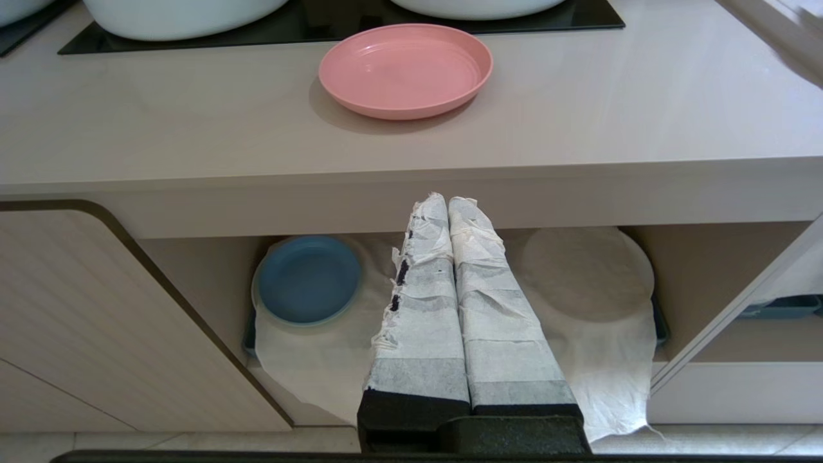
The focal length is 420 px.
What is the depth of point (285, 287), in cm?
82.1
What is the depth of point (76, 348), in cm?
71.4
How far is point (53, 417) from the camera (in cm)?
102.7
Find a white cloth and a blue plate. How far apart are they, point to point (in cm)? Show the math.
White cloth: pixel (321, 361), depth ≈ 76.5 cm
Blue plate: pixel (308, 280), depth ≈ 83.0 cm
Difference in the image plane ≈ 14.6 cm
Depth difference = 83.0 - 76.5 = 6.5 cm
Total distance = √(difference in the image plane² + depth difference²) = √(14.6² + 6.5²) = 16.0 cm
